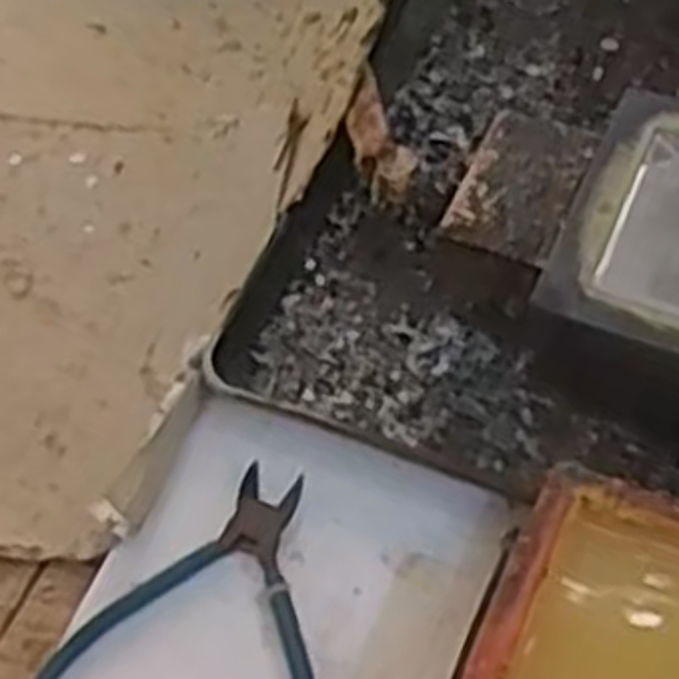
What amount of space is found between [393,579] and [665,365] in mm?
164

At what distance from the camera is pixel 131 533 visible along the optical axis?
2.096 feet

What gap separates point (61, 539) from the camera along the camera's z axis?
0.672 metres

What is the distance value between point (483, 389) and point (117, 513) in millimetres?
181

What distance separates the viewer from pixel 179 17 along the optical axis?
85.5 cm

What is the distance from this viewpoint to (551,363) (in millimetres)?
671

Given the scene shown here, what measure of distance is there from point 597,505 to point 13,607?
27.8 centimetres

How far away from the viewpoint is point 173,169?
78.7 cm

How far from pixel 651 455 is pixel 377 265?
0.175m

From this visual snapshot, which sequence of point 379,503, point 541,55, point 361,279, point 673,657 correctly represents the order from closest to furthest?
point 673,657 → point 379,503 → point 361,279 → point 541,55

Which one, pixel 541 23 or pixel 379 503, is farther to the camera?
pixel 541 23

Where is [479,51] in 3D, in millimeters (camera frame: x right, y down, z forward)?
(82, -169, 798)

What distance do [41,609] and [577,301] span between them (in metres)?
0.284

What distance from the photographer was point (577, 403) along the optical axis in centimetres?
66.3

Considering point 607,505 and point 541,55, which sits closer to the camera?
point 607,505

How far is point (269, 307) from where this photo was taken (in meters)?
0.708

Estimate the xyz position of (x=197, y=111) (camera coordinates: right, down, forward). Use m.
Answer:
(-0.083, -0.133, 0.808)

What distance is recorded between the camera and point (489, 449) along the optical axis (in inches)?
25.57

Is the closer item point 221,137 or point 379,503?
point 379,503

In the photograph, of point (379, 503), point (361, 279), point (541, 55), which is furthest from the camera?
point (541, 55)

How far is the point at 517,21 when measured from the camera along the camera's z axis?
80.8cm

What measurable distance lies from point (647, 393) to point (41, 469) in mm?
299

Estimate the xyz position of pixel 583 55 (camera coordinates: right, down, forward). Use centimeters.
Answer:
(14.2, -16.5, 78.9)
